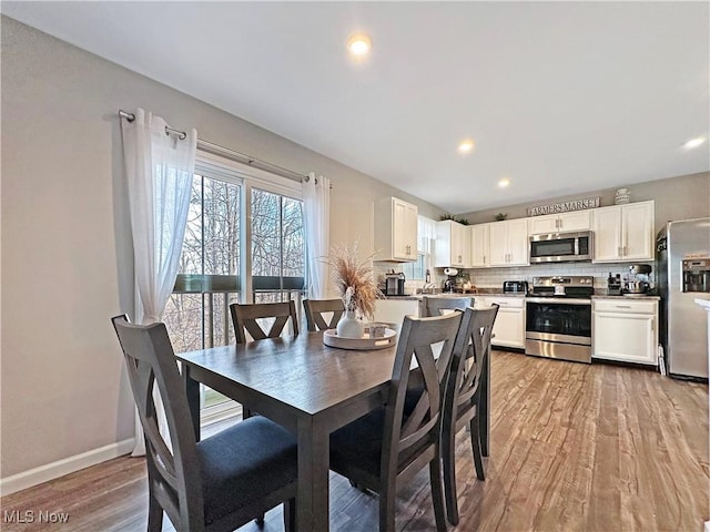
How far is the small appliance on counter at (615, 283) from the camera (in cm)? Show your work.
Edges: (611, 272), (612, 295)
Physical size ≈ 32.9 cm
Apparent size = √((612 − 611)² + (295 − 272)²) = 23 px
Focal length ≈ 310 px
Distance = focal length × physical size / apparent size = 310 × 32.9 / 23 = 443.4 cm
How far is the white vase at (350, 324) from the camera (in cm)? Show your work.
Edges: (335, 329), (364, 329)
Physical size ≈ 15.8 cm
Apparent size = 364 − 335 = 29 px
Distance = focal length × physical size / apparent size = 310 × 15.8 / 29 = 168.9 cm
